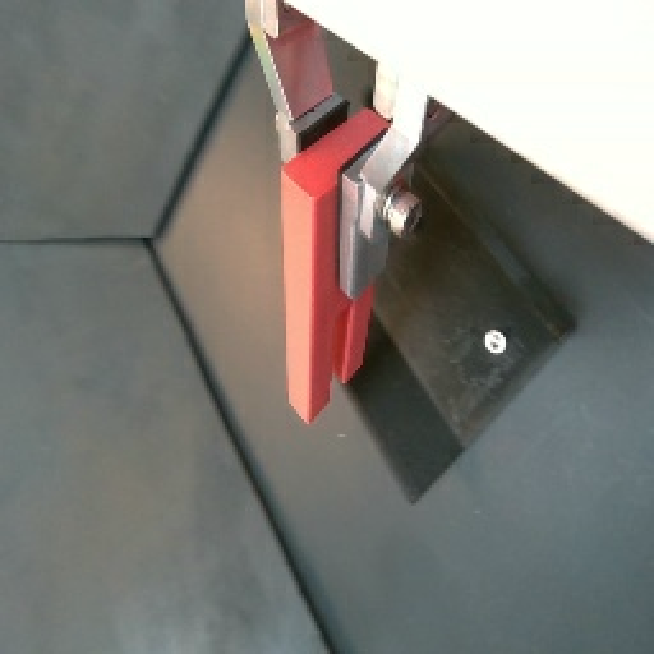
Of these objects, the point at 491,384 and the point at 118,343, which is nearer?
the point at 491,384

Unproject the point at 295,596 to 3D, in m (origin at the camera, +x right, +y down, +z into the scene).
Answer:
(-0.018, 0.148, 0.291)

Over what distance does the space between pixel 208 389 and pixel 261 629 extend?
149 mm

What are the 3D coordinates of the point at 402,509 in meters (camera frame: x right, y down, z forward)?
(0.054, 0.089, 0.259)

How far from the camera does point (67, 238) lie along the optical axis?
401 mm

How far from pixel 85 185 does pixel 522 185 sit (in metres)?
0.373

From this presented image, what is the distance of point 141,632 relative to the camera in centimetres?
28.0

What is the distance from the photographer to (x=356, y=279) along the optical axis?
141 mm

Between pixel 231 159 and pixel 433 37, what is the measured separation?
0.294 meters

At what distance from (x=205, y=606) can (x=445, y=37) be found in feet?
1.006

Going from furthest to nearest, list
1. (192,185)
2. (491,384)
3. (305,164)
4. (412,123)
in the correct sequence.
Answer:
(192,185)
(491,384)
(305,164)
(412,123)

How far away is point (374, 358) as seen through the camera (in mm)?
248

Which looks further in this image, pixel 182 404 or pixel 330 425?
pixel 182 404

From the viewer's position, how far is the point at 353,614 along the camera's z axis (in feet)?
0.918

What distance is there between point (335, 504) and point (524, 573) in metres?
0.123

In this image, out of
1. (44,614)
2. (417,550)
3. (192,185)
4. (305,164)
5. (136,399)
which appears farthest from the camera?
(192,185)

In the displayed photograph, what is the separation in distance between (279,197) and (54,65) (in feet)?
0.703

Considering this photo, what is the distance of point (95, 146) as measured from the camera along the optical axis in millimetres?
362

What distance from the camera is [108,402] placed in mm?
341

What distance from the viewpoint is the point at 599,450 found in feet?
0.658

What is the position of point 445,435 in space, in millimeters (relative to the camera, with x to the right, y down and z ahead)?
(74, 48, 233)

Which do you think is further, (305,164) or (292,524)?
(292,524)

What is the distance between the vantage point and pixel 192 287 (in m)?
0.371
